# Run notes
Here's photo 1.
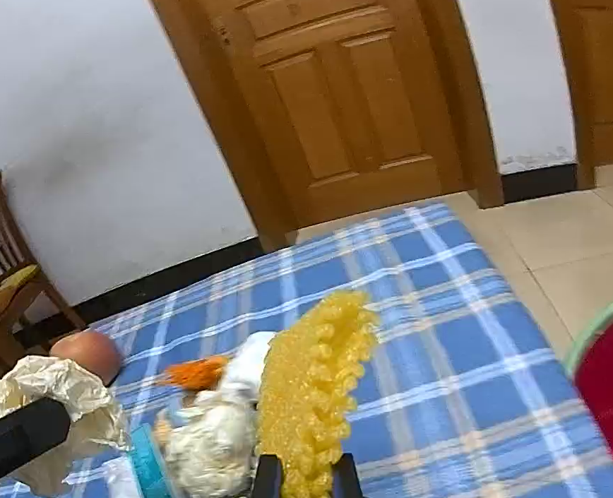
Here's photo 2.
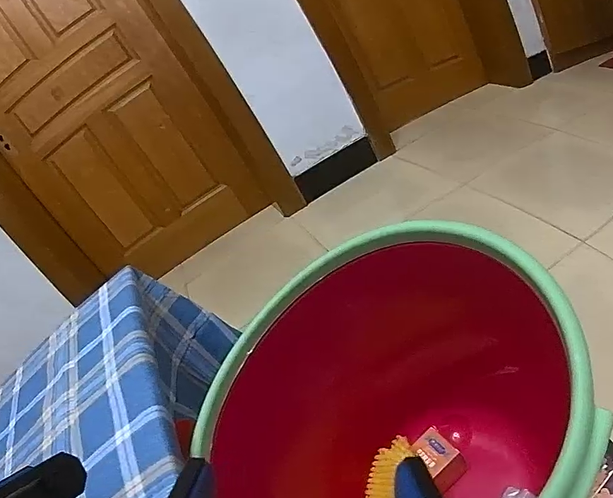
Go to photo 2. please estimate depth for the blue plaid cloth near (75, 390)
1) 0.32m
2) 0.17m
1
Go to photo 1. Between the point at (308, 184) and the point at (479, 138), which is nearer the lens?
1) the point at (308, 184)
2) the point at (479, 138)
2
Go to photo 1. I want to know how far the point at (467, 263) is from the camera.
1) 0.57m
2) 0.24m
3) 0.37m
3
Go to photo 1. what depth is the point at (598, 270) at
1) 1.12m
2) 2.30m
1
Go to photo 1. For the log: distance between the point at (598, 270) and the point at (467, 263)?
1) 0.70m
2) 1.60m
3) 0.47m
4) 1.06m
4
